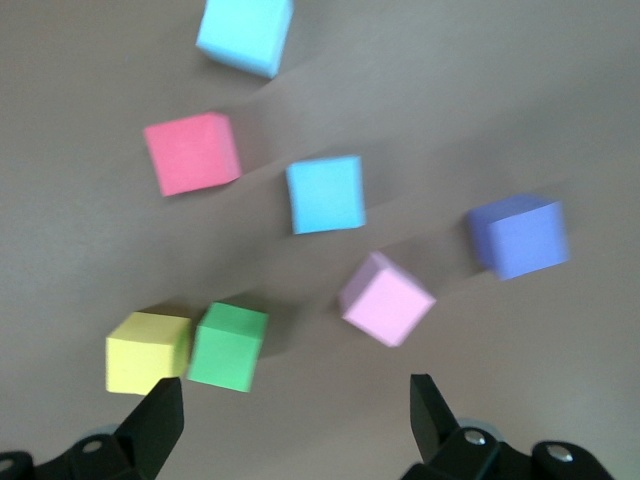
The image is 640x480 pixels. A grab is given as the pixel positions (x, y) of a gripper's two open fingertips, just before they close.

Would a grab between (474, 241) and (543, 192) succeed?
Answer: Yes

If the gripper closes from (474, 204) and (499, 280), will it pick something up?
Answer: Yes

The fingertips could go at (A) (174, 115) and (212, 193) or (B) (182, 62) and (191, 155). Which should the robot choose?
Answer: A

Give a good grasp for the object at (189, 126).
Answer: [[180, 197], [220, 109]]

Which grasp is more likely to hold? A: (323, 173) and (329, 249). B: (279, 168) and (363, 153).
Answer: B

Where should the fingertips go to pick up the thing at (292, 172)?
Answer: [[283, 196], [366, 187]]

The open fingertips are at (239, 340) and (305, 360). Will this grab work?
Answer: No

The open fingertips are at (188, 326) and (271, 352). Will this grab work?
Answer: Yes

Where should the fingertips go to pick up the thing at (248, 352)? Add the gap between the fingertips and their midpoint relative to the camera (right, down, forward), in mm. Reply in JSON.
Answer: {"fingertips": [[193, 335], [266, 352]], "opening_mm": 78, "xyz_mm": [-97, 109, 408]}

